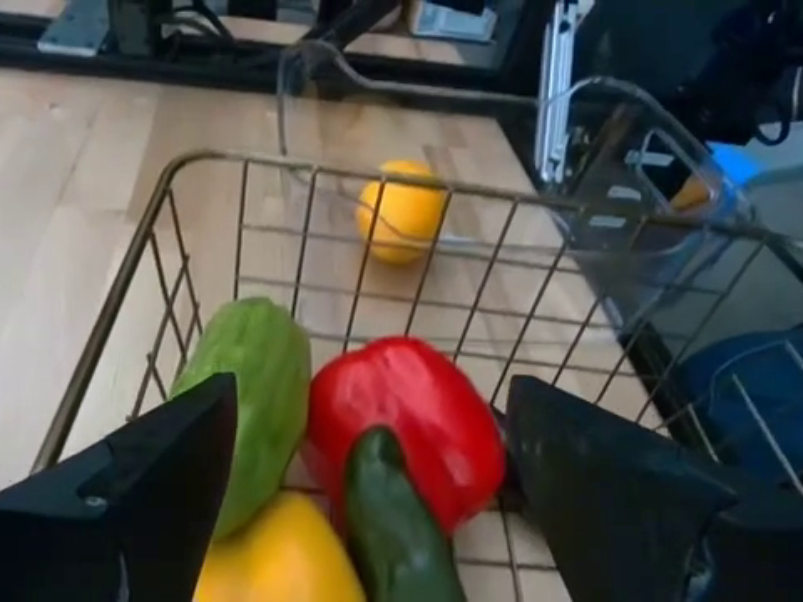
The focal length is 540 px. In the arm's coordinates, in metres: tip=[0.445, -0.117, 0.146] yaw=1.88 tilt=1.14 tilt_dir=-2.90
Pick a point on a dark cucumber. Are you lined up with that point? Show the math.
Dark cucumber: pixel (388, 519)
Going straight down, the gripper lands at: (324, 542)
Gap right in the picture ≈ 0.020 m
Gap up in the picture ≈ 0.008 m
Picture right, in the arm's axes = (cos(yaw), sin(yaw)) = (cos(1.88), sin(1.88)) = (-0.304, 0.953)
Picture up, in the arm's axes = (-sin(yaw), cos(yaw)) = (-0.953, -0.304)
Move = gap right · picture right + gap up · picture up = 0.020 · (-0.304, 0.953) + 0.008 · (-0.953, -0.304) = (-0.014, 0.017) m
New position = tip + move = (0.445, -0.117) + (-0.014, 0.017) = (0.431, -0.100) m
Distance to move = √((-0.014)² + 0.017²) = 0.022 m
Lined up (within 0.02 m)? 0.022 ≥ 0.02, so no
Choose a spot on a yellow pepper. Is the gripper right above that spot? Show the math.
Yellow pepper: pixel (278, 561)
Going straight down, the gripper lands at: (324, 542)
Gap right in the picture ≈ -0.012 m
Gap up in the picture ≈ -0.006 m
Picture right, in the arm's axes = (cos(yaw), sin(yaw)) = (cos(1.88), sin(1.88)) = (-0.304, 0.953)
Picture up, in the arm's axes = (-sin(yaw), cos(yaw)) = (-0.953, -0.304)
Move = gap right · picture right + gap up · picture up = -0.012 · (-0.304, 0.953) + (-0.006) · (-0.953, -0.304) = (0.009, -0.010) m
New position = tip + move = (0.445, -0.117) + (0.009, -0.010) = (0.454, -0.127) m
Distance to move = √(0.009² + (-0.010)²) = 0.013 m
Lined up (within 0.02 m)? 0.013 < 0.02, so yes
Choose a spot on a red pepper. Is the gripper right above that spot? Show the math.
Red pepper: pixel (395, 425)
Going straight down, the gripper lands at: (324, 542)
Gap right in the picture ≈ 0.027 m
Gap up in the picture ≈ 0.046 m
Picture right, in the arm's axes = (cos(yaw), sin(yaw)) = (cos(1.88), sin(1.88)) = (-0.304, 0.953)
Picture up, in the arm's axes = (-sin(yaw), cos(yaw)) = (-0.953, -0.304)
Move = gap right · picture right + gap up · picture up = 0.027 · (-0.304, 0.953) + 0.046 · (-0.953, -0.304) = (-0.052, 0.012) m
New position = tip + move = (0.445, -0.117) + (-0.052, 0.012) = (0.393, -0.105) m
Distance to move = √((-0.052)² + 0.012²) = 0.053 m
Lined up (within 0.02 m)? 0.053 ≥ 0.02, so no
